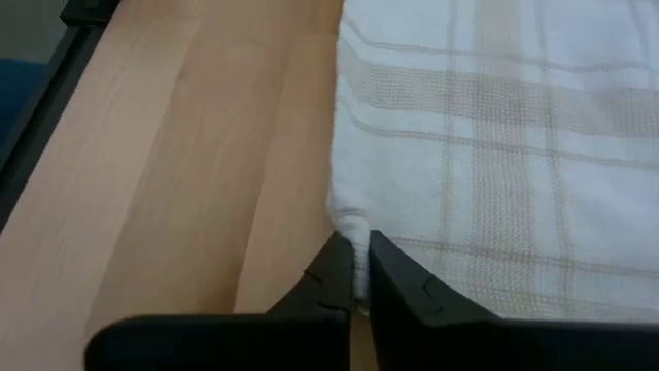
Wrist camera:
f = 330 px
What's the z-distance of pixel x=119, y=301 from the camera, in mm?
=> 102 mm, roughly.
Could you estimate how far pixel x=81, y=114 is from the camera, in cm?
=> Around 12.5 cm.
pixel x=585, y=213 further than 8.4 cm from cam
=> Yep
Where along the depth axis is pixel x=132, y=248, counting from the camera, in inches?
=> Roughly 4.2 in.
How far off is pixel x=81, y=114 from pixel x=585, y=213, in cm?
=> Roughly 18.7 cm.
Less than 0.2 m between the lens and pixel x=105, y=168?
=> Yep
